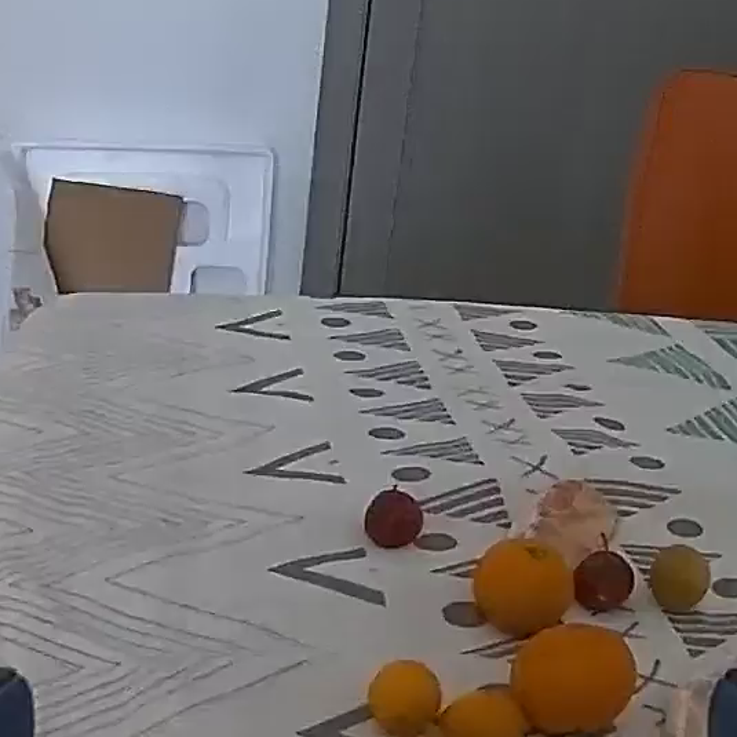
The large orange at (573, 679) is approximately 1.7in in width.
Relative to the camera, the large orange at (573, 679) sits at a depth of 13.1in.
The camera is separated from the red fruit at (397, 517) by 17.0in.
